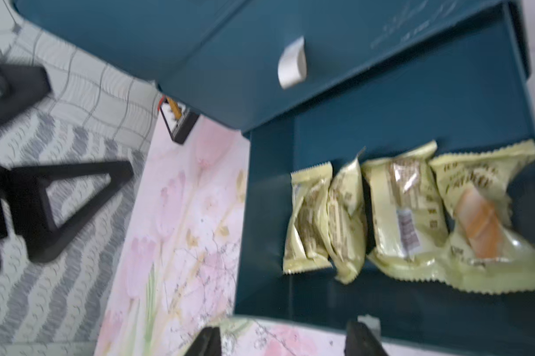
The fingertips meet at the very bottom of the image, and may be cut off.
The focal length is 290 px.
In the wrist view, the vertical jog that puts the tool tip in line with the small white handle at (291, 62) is 6.8 cm up.
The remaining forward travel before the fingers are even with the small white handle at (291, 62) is 9.8 cm.
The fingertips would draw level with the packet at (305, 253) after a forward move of 11.4 cm.
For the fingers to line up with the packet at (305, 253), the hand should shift 1.9 cm right.
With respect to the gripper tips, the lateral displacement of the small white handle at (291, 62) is 0.5 cm right.
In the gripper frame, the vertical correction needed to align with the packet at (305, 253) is 6.4 cm down.
